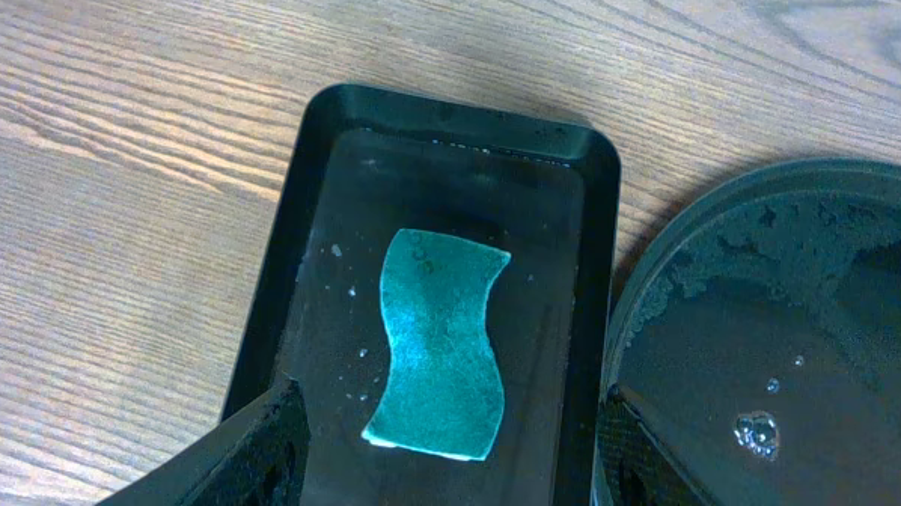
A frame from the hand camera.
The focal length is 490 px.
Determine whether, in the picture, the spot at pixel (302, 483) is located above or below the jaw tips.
below

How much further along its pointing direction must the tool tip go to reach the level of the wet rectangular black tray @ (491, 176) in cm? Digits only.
23.2

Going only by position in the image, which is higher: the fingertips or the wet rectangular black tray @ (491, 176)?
the wet rectangular black tray @ (491, 176)

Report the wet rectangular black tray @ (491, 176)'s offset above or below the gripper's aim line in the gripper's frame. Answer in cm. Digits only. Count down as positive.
3.4

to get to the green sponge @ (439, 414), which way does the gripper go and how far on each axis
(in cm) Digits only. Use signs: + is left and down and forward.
0.7, 12.0, 11.3

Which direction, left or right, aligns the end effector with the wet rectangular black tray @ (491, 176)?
right

